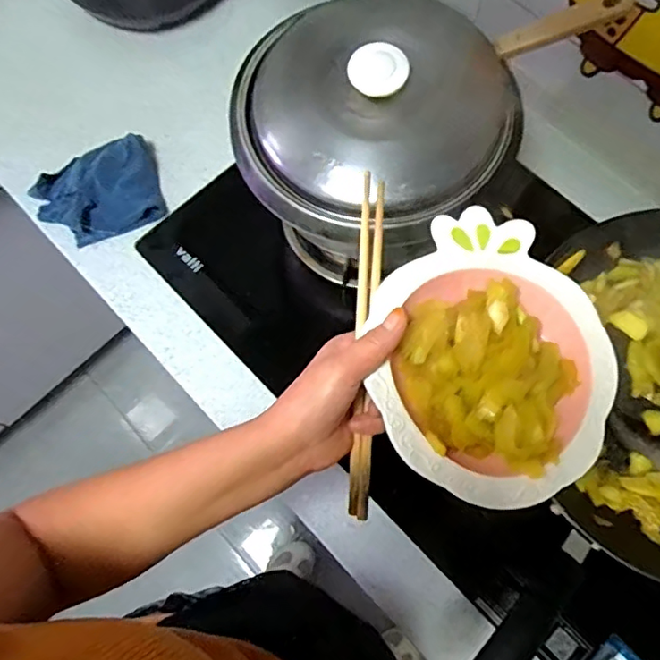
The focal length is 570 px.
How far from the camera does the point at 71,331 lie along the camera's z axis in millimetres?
1244

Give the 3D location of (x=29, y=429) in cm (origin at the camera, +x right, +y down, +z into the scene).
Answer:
(-78.7, 26.1, 148.8)

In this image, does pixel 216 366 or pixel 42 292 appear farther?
pixel 42 292

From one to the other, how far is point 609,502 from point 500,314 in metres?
0.27

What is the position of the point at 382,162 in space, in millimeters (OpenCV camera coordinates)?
(47, -150, 510)

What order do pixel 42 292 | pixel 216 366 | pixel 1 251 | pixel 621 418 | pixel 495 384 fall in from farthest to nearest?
1. pixel 42 292
2. pixel 1 251
3. pixel 216 366
4. pixel 621 418
5. pixel 495 384

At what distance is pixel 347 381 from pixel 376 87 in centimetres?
28.4

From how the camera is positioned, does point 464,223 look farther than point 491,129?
No

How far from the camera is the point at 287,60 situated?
55.8 centimetres

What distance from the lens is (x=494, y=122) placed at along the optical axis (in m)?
0.53

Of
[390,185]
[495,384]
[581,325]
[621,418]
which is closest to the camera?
[495,384]

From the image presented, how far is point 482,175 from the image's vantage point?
1.697 ft

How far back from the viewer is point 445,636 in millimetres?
578

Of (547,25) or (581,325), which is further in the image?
(547,25)

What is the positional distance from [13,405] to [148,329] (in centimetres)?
79.1

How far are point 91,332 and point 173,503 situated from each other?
3.390 feet

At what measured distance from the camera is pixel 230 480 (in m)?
0.36

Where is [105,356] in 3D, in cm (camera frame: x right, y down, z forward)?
(-59.9, 7.0, 152.0)

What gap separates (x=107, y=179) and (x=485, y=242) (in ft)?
1.68

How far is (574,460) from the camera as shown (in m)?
0.38

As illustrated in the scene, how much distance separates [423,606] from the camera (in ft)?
1.95

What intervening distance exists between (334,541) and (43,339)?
34.30 inches

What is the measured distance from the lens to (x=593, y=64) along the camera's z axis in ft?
2.22
